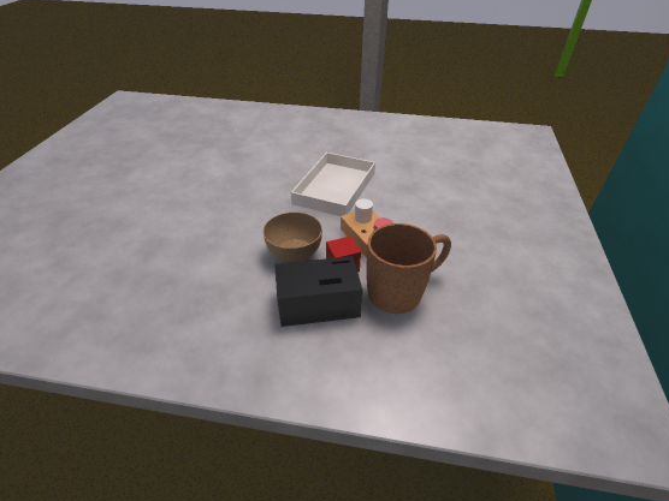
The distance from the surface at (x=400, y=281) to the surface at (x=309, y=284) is 0.11 metres.
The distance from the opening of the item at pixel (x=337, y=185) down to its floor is 0.02 metres.
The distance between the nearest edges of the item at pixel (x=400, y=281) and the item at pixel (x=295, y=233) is 0.08 metres.
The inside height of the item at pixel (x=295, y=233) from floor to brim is 0.04 metres.
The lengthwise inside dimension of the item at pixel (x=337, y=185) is 0.14 metres.
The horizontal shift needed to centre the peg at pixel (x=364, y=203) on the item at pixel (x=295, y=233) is 0.12 metres.
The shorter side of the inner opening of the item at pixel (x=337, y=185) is 0.09 metres.
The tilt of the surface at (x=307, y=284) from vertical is 90°.
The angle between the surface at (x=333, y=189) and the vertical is 90°.
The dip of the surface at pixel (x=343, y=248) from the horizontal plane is 0°.
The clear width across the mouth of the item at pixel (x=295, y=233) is 0.08 metres.
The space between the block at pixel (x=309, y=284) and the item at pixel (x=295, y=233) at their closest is 0.03 metres.
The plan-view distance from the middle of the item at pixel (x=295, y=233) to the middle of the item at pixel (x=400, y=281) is 0.16 metres.
